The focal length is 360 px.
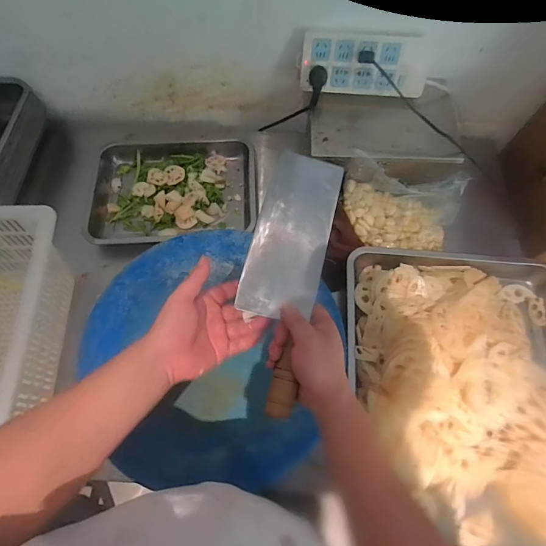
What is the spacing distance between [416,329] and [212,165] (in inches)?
21.35

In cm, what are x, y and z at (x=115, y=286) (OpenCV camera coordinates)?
(-26.7, 2.2, 60.3)

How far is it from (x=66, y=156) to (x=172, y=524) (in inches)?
37.70

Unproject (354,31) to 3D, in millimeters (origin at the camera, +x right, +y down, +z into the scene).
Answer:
(146, -431, 636)

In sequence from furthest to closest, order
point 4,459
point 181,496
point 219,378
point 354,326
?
1. point 354,326
2. point 219,378
3. point 181,496
4. point 4,459

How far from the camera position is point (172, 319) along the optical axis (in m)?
0.382

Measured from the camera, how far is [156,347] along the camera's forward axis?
0.369 metres

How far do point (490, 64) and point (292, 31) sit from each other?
38.8cm

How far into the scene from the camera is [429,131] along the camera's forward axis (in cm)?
66.1

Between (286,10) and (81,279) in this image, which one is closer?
(286,10)

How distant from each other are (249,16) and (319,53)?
138 mm

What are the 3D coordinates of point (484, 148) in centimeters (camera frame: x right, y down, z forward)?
(51.5, -30.2, 86.8)

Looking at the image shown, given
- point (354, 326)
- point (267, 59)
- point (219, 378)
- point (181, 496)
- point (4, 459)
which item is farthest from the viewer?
point (267, 59)

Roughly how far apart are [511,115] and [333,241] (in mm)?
505

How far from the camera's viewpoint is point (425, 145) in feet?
2.104

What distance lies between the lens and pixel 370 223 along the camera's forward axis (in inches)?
27.32

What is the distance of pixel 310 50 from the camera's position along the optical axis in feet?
2.122

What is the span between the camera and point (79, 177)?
78.5 centimetres

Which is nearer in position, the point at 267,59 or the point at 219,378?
the point at 219,378

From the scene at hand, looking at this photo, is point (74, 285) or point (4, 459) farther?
point (74, 285)

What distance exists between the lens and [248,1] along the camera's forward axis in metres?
0.612

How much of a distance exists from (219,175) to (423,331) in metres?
0.526

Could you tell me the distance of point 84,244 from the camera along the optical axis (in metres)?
0.743
